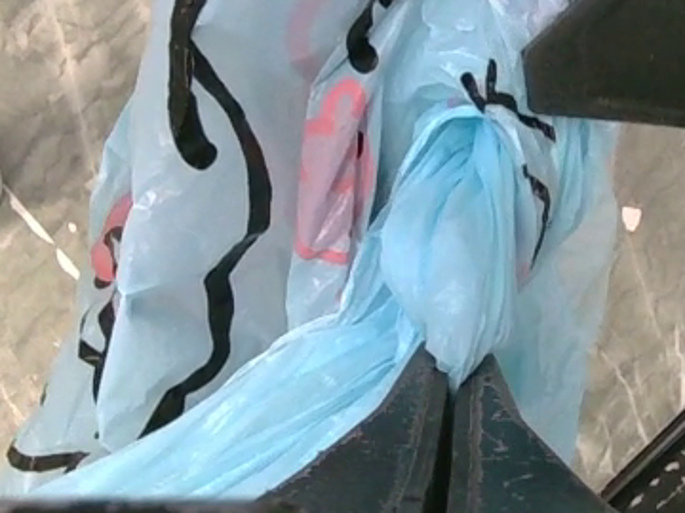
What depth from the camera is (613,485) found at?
0.299m

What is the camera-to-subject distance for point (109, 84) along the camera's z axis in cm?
30.1

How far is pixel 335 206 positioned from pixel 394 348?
1.20 inches

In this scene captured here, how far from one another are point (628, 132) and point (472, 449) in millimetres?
257

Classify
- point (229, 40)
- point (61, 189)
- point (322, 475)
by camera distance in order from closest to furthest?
point (322, 475) < point (229, 40) < point (61, 189)

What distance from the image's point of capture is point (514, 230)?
135mm

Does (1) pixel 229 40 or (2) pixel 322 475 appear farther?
(1) pixel 229 40

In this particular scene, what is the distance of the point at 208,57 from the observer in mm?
161

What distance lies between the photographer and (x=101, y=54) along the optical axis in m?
0.302

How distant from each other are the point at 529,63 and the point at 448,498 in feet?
0.282

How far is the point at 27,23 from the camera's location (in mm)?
301

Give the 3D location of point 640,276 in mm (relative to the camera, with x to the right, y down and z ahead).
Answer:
(118, 8, 310)

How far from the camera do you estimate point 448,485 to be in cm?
8.6

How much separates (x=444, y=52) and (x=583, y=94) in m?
0.026

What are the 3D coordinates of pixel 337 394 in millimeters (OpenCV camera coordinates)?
(0, 24, 144)

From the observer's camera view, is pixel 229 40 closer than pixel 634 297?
Yes

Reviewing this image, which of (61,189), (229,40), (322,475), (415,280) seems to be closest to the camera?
(322,475)

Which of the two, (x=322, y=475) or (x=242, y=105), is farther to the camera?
(x=242, y=105)

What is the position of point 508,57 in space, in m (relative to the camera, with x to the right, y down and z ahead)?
(0.030, -0.035, 0.143)

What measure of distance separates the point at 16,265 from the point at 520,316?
0.204 m

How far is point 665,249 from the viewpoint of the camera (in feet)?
1.024

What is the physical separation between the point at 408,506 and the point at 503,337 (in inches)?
2.31

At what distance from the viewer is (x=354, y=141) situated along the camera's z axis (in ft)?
0.511
